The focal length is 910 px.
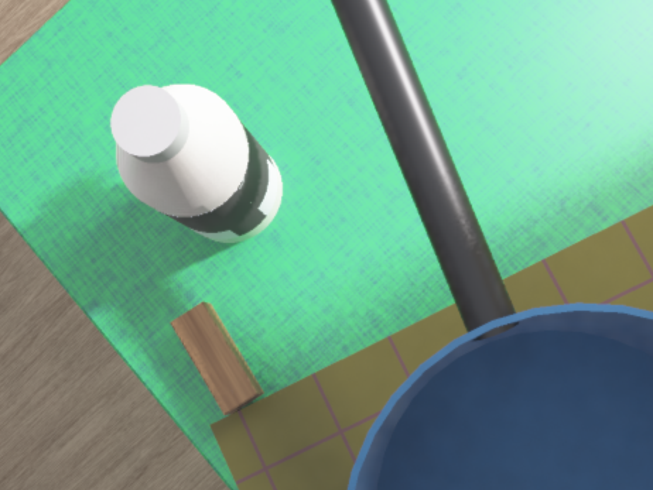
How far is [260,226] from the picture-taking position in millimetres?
504

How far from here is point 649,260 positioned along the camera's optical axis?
481 mm

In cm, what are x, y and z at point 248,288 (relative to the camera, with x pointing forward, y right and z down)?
(50.9, -4.4, 2.5)

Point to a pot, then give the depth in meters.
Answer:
[580,466], 0.468 meters

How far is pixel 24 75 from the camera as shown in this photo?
0.546 m

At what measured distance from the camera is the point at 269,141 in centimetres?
52.0

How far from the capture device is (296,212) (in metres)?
0.512

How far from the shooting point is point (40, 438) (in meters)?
1.292

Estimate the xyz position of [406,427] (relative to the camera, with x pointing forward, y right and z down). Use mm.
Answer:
(482, 42, 97)

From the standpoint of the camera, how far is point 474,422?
478 mm

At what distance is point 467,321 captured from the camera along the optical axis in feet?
1.250

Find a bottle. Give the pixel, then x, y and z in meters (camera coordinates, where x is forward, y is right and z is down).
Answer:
(195, 161), at (0.394, -0.057, -0.036)

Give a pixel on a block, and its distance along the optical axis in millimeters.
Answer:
(216, 357), 486 millimeters
